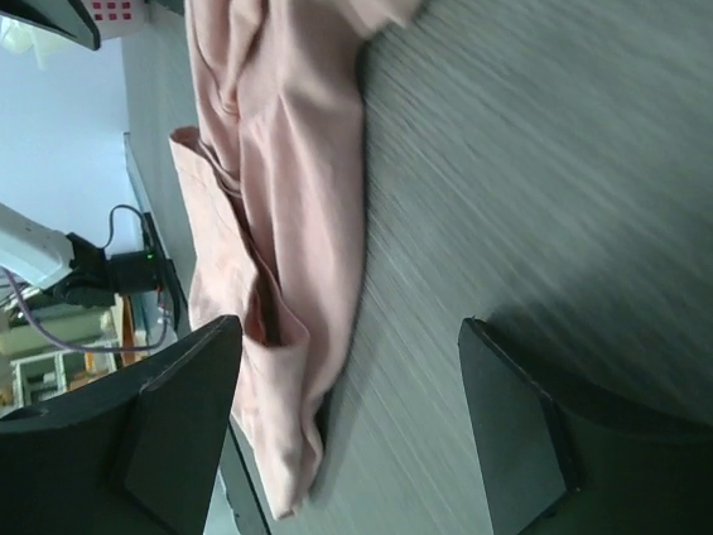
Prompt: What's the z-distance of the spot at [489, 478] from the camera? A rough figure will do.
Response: 120 millimeters

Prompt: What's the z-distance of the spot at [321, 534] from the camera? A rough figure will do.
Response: 317 millimeters

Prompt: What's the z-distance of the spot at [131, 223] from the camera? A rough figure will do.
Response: 1015 millimeters

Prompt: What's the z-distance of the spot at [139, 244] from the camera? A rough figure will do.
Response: 954 millimeters

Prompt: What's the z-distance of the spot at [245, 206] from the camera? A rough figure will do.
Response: 263 millimeters

